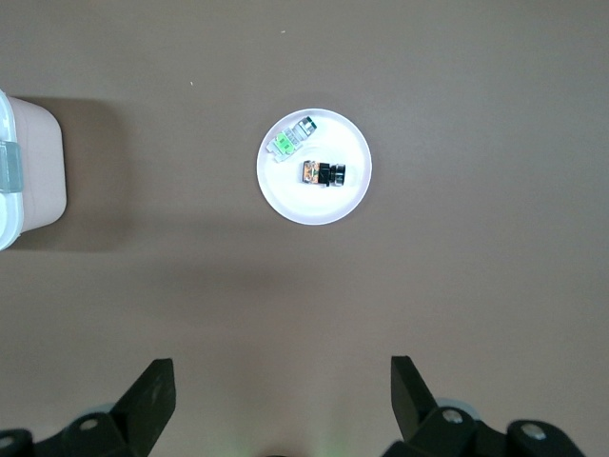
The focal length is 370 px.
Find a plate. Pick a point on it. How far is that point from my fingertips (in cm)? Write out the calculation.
Where the fingertips would meet: at (282, 364), depth: about 16.4 cm
Plate: at (337, 142), depth: about 59.6 cm
Ahead = object depth - fingertip depth = 59.6 - 16.4 = 43.2 cm
Right of the fingertips: about 6.0 cm
Down from the fingertips: about -20.1 cm
Distance = sqrt(ahead^2 + right^2 + down^2) = sqrt(43.2^2 + 6.0^2 + (-20.1)^2) = 48.0 cm
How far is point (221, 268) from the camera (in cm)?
63.9
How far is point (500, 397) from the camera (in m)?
0.663
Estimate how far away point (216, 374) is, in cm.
67.3
